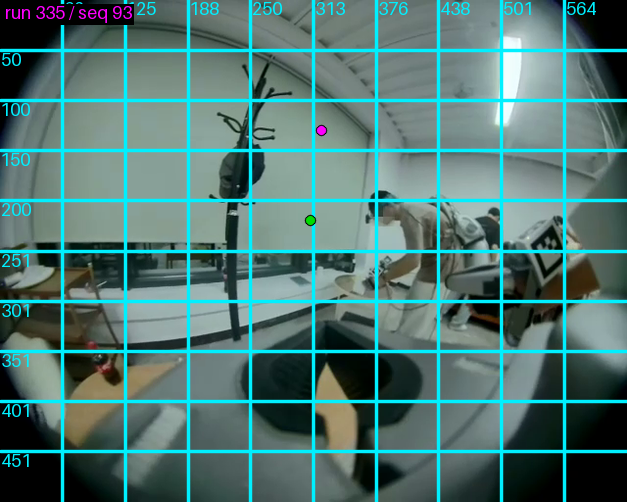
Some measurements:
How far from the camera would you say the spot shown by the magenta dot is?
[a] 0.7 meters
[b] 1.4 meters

[b] 1.4 meters

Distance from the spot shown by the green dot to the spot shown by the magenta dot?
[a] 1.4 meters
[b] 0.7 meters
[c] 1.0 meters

[c] 1.0 meters

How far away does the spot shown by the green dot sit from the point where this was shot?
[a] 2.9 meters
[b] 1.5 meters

[b] 1.5 meters

